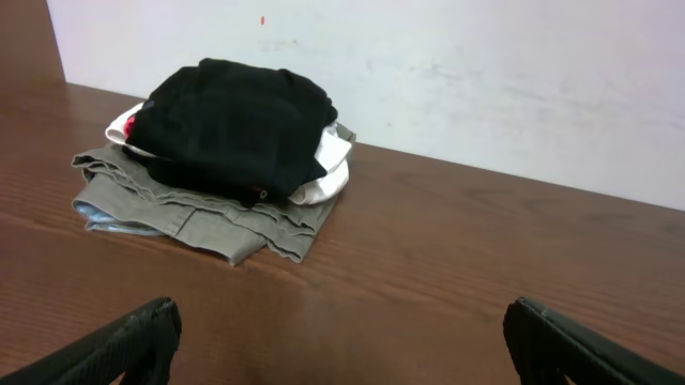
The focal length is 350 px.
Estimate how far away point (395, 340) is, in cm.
28.6
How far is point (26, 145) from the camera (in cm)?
42.4
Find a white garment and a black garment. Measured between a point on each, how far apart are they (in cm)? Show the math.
White garment: at (319, 190), depth ≈ 37.6 cm
Black garment: at (237, 117), depth ≈ 35.0 cm
Difference in the image plane ≈ 11.0 cm
Depth difference = 37.6 - 35.0 = 2.6 cm
Straight-line distance = sqrt(difference in the image plane^2 + depth difference^2) = sqrt(11.0^2 + 2.6^2) = 11.3 cm
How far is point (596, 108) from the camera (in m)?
0.541
